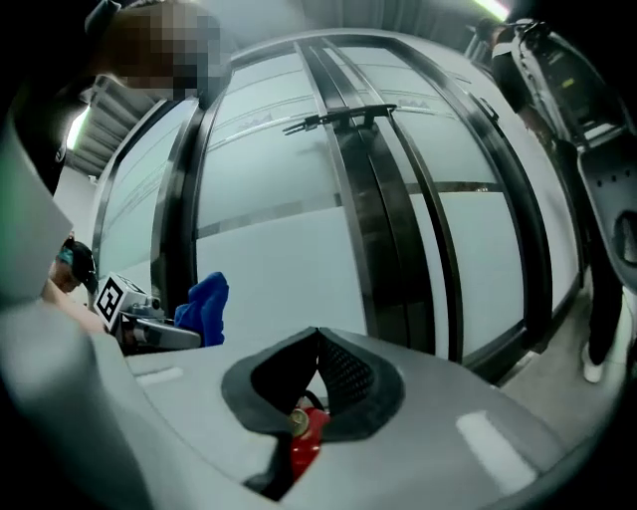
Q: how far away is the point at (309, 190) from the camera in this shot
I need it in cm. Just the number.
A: 48.6
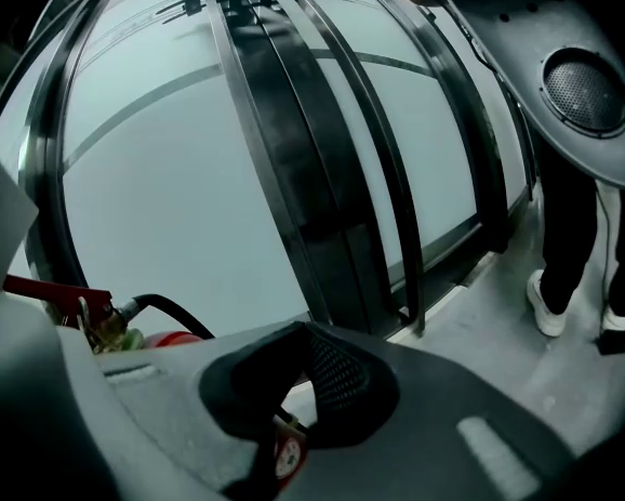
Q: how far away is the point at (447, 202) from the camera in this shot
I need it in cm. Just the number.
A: 47.2
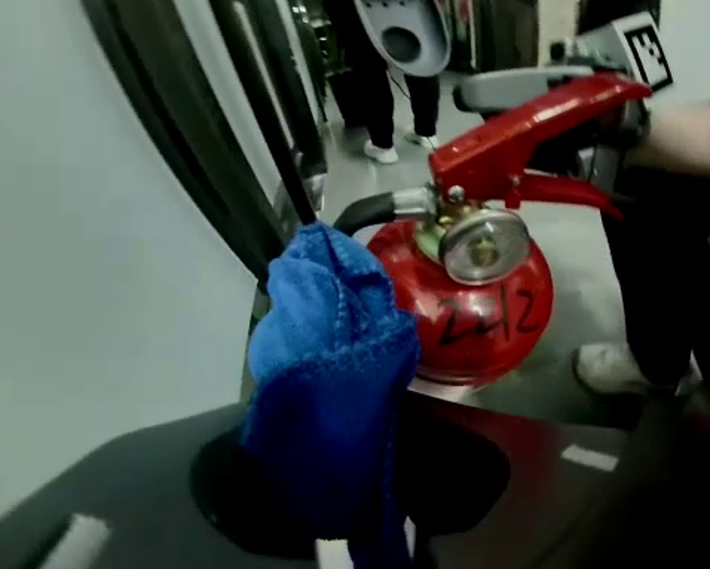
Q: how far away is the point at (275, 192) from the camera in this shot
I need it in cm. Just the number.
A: 55.3
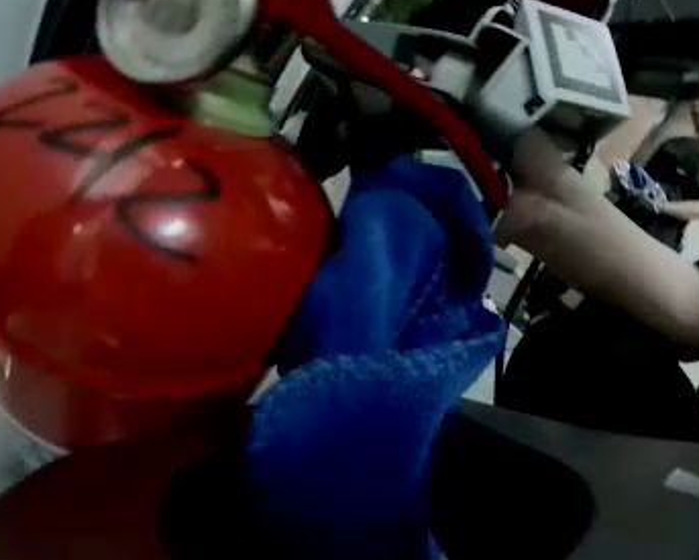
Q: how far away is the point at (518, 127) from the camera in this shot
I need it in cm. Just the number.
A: 12.1
